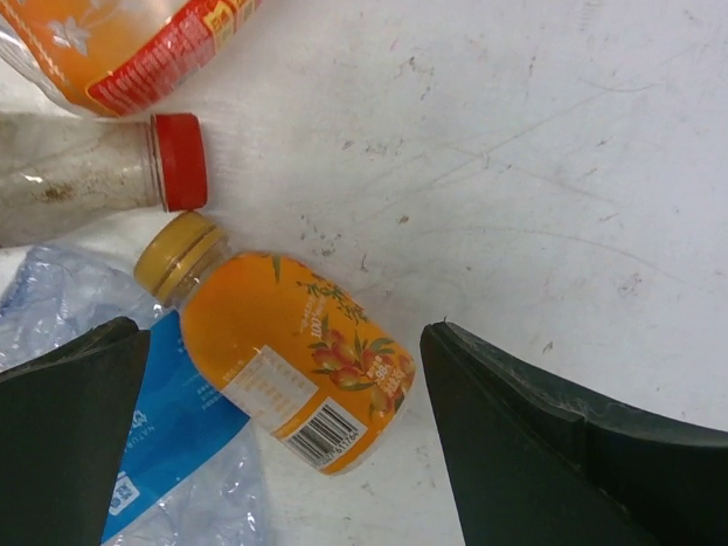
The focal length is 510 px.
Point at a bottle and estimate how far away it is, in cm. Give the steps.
Position in the image: (286, 346)
Edges: (156, 238), (386, 427)
Apparent size = sqrt((386 - 156)^2 + (427 - 238)^2) = 298 px
Real size: about 11.4 cm
Distance = focal length * real size / apparent size = 510 * 11.4 / 298 = 19.5 cm
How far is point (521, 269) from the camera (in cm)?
26.0
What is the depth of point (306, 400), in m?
0.187
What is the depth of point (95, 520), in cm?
11.1
